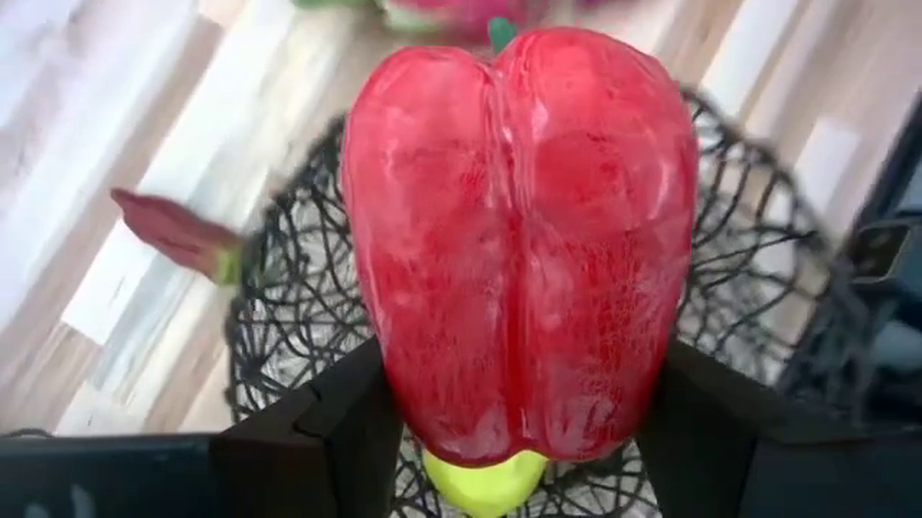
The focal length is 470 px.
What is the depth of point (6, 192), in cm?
38.1
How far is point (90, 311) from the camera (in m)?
0.368
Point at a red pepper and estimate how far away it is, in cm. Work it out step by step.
Position in the image: (520, 157)
Endpoints: (357, 256), (691, 237)
Size in pixels = √((691 − 357)² + (256 − 237)²) = 335 px
Physical size ≈ 5.5 cm
Depth = focal length × physical size / size in pixels = 470 × 5.5 / 335 = 7.7 cm
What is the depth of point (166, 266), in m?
0.366
